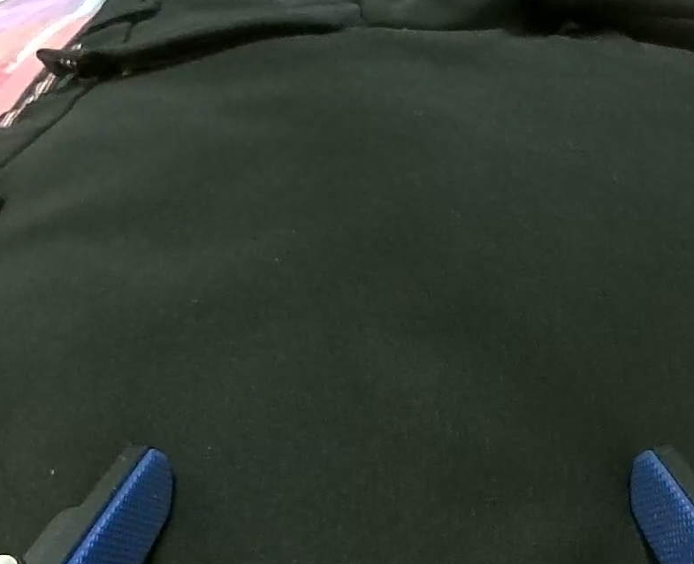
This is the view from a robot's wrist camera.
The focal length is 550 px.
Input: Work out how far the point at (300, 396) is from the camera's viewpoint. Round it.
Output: 4 inches
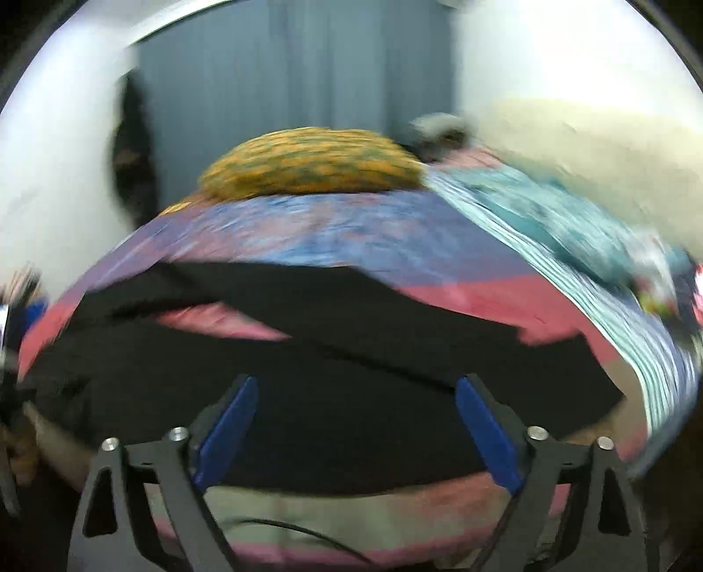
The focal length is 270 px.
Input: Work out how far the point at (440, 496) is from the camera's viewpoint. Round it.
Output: 6 inches
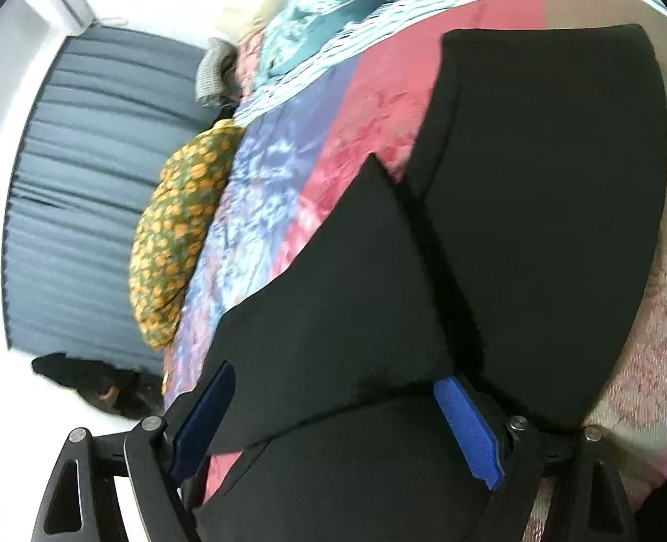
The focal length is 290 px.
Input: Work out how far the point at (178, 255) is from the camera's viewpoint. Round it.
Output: 34 inches
